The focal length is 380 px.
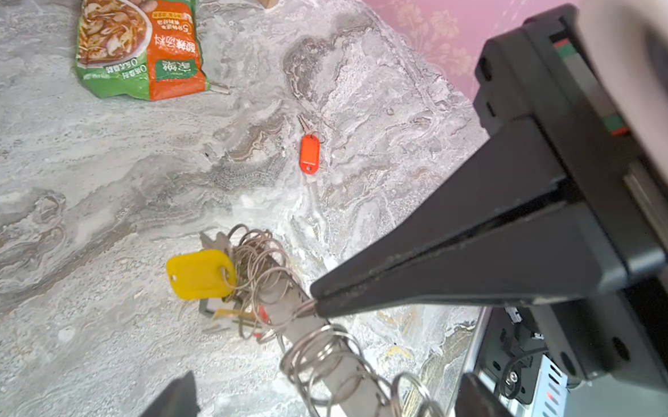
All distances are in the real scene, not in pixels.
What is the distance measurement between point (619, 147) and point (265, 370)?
311 millimetres

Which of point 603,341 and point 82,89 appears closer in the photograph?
point 603,341

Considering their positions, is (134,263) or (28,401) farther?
(134,263)

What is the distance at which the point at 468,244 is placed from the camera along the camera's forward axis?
0.10m

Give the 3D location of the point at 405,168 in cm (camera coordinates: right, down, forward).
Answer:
(9.2, -5.1, 50.1)

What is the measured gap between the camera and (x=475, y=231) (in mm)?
107

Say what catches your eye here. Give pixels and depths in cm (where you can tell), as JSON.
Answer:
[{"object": "orange tag", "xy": [308, 152], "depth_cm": 44.3}, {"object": "yellow tag", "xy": [201, 275]}]

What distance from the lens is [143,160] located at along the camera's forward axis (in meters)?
0.36

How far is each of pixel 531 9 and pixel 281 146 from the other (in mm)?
428

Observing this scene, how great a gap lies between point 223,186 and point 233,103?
0.325 feet

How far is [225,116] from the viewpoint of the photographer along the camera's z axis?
418 mm

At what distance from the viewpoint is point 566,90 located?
0.342 feet

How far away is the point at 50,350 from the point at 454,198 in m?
0.31

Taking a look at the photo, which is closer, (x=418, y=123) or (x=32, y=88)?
(x=32, y=88)

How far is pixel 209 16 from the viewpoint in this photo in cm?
46.0

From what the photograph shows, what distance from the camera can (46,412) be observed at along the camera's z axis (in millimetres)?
272

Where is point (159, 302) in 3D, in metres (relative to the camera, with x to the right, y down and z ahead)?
(-0.146, 0.073, 0.325)

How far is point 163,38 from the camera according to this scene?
401 millimetres
